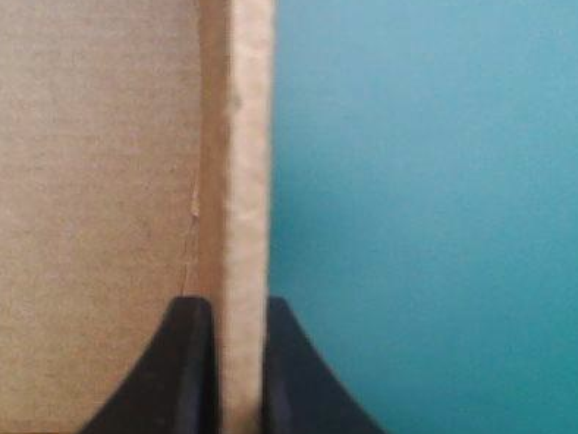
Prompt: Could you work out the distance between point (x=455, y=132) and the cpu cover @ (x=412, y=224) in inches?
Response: Not in this picture

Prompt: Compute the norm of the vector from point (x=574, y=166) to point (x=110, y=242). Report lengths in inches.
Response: About 5.0 inches

